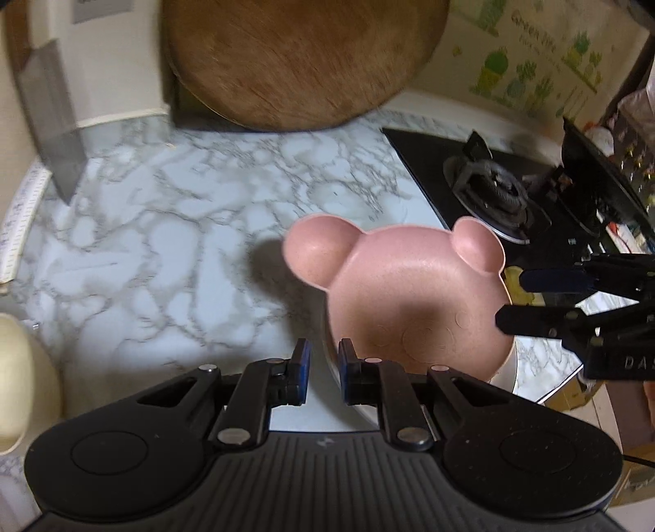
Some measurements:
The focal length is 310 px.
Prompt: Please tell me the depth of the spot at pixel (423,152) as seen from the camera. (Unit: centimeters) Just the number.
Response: 47.8

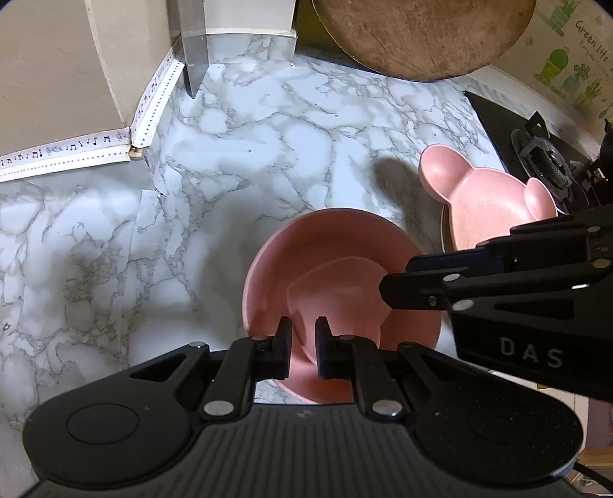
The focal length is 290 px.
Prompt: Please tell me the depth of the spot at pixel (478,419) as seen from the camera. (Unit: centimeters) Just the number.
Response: 4.9

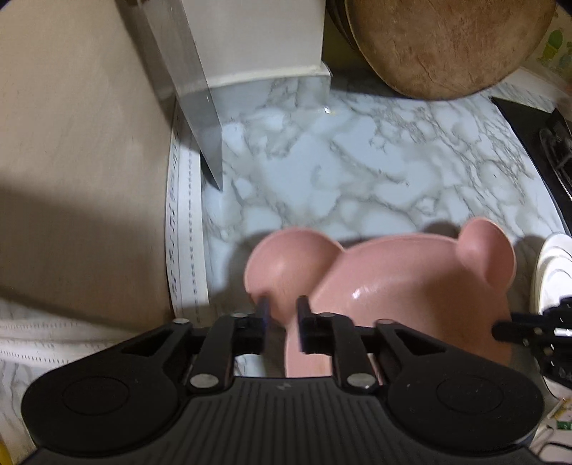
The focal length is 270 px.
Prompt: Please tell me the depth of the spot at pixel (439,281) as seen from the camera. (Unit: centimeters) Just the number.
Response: 19.4

